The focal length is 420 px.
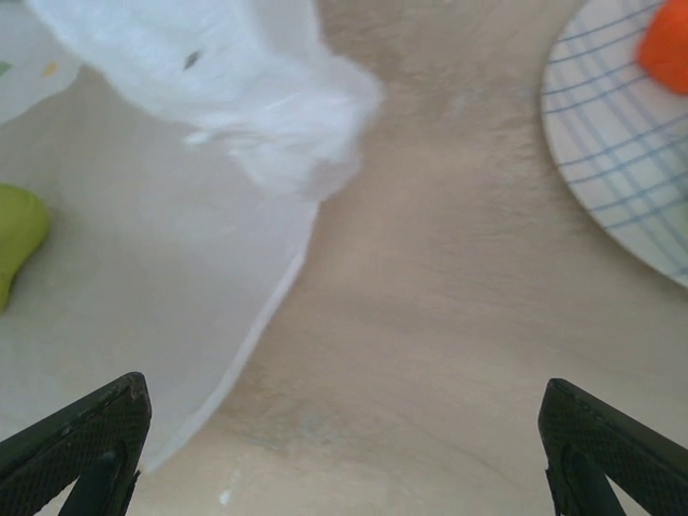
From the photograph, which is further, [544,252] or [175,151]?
[175,151]

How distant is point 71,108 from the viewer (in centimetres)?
34.6

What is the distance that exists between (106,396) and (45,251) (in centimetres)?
28.1

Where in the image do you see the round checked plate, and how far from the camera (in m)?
(613, 161), 0.247 m

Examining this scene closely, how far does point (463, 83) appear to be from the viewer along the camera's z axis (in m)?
0.290

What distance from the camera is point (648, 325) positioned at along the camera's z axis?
220mm

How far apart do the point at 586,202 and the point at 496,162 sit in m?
0.058

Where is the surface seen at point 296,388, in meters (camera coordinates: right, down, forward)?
(-0.026, 0.076, 0.241)

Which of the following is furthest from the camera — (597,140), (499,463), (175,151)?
(175,151)

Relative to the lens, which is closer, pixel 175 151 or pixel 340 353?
pixel 340 353

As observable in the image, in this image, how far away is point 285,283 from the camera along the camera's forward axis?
10.38 inches

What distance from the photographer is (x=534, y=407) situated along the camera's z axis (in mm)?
216

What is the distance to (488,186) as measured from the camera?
0.262 m

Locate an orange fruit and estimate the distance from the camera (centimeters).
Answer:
[668, 42], 23.2 centimeters

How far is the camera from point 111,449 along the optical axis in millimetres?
82

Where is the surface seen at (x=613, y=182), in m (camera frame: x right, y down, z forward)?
(0.157, -0.042, 0.242)

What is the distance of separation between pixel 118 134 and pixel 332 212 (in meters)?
0.189

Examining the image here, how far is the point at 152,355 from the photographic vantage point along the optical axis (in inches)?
10.36

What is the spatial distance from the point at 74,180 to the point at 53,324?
111 millimetres
